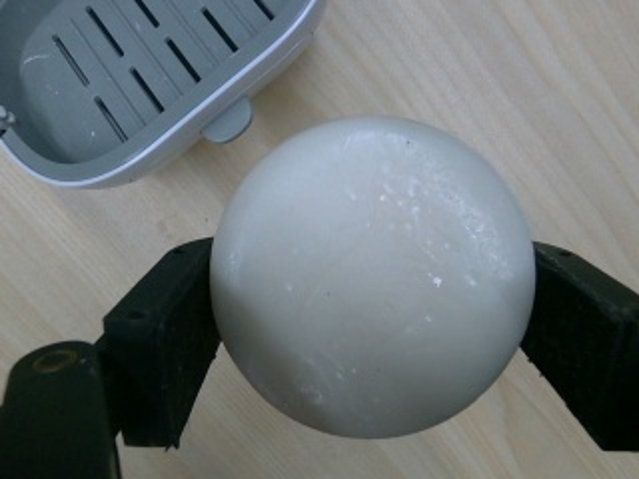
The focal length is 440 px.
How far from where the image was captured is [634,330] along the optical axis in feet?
0.21

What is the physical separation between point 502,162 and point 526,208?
0.03 meters

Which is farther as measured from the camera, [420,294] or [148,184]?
[148,184]

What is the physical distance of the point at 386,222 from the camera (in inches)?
2.79

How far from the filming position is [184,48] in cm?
15.3

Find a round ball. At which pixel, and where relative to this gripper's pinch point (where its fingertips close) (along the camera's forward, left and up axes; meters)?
(374, 272), offset (-0.041, 0.002, 0.001)

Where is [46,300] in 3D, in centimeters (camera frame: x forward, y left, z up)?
(20.1, 12.6, -2.8)

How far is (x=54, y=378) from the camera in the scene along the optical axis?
0.06 meters

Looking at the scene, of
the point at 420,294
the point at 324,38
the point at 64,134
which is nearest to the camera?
the point at 420,294

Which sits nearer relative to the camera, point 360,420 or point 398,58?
point 360,420

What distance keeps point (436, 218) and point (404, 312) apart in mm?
16

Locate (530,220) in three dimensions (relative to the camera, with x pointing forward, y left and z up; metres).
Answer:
(0.202, -0.099, 0.009)

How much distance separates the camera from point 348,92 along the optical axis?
0.626ft

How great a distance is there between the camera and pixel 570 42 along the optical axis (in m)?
0.19

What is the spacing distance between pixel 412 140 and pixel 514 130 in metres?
0.15

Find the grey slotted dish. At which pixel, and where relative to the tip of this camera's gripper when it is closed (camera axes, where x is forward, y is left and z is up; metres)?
(118, 74), offset (0.043, 0.082, 0.065)

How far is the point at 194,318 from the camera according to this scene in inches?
3.10

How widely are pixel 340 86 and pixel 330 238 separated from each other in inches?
5.36

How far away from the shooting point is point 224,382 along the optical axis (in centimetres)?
21.0
